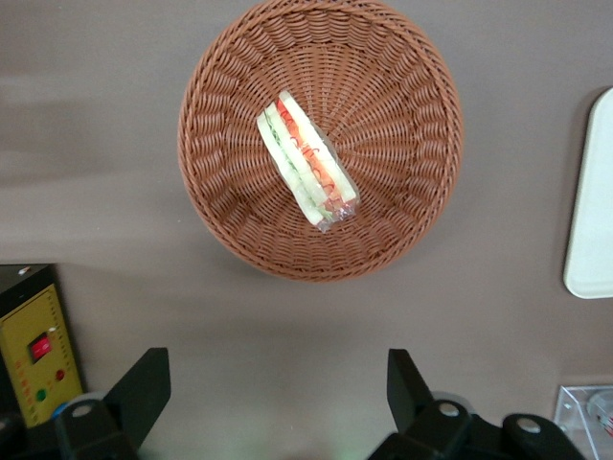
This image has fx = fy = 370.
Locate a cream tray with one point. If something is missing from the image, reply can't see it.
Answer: (591, 192)
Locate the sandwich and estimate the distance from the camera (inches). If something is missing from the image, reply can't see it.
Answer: (305, 158), 13.6 inches
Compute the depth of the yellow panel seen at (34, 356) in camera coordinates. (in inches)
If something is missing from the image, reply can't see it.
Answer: around 17.1 inches
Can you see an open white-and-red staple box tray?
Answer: nope
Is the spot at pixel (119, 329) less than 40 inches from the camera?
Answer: yep
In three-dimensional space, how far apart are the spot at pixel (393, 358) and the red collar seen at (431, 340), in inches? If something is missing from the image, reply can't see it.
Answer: can't see it
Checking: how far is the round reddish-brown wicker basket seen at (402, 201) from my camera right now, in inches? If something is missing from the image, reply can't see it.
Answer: around 17.1 inches
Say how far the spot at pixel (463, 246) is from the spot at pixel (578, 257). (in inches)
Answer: around 6.0 inches
